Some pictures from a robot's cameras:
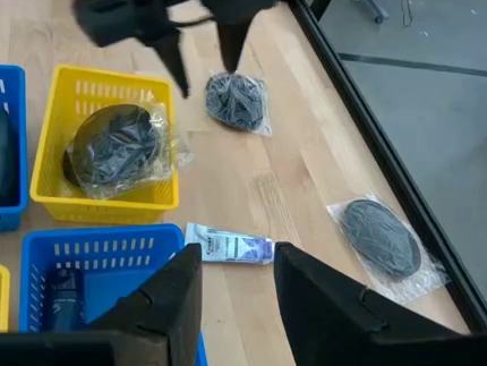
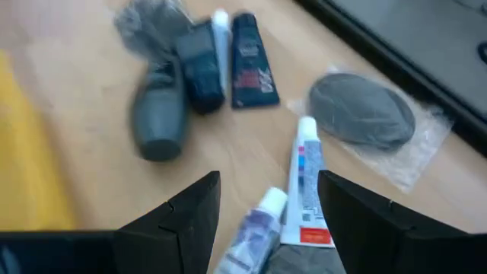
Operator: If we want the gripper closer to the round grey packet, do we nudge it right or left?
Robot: right
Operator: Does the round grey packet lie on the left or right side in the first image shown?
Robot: left
